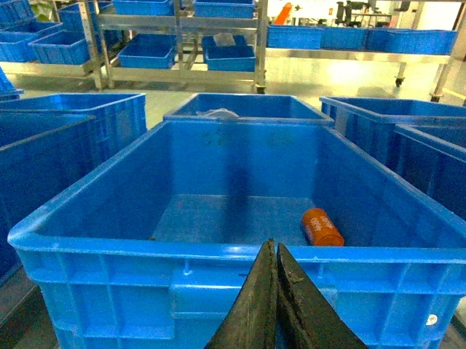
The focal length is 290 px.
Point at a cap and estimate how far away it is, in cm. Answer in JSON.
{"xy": [320, 227], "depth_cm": 43.3}
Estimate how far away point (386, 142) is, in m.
0.619
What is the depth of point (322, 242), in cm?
41.9
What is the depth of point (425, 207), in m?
0.250
